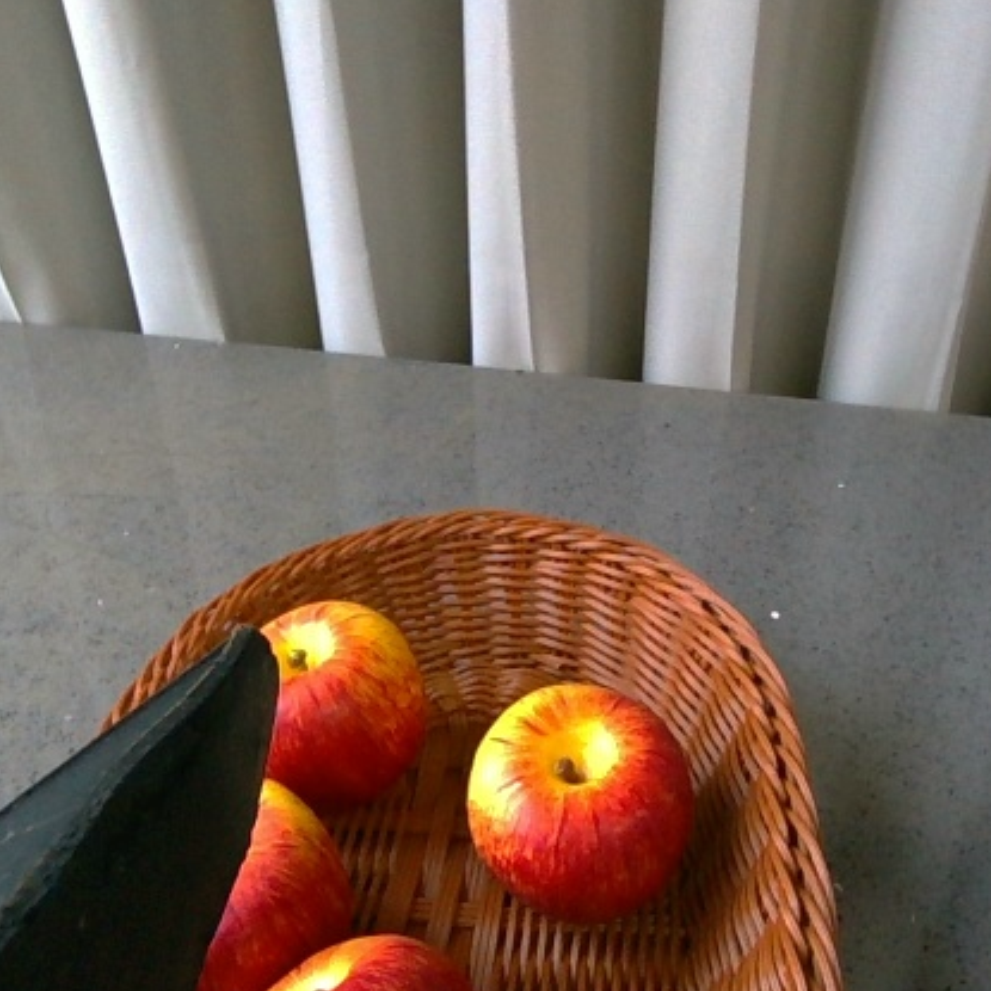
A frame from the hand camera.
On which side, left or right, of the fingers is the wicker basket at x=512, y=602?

Left.

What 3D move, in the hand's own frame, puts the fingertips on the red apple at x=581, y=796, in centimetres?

0.4 centimetres to the left, 15.9 centimetres down, 11.8 centimetres forward.

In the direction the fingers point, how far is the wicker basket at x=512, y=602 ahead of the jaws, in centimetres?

25.5 centimetres.

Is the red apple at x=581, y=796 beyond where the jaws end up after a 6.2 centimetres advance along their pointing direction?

Yes.

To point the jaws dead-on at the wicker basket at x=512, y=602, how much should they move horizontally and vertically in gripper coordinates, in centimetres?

3.2 centimetres to the left, 19.5 centimetres down.

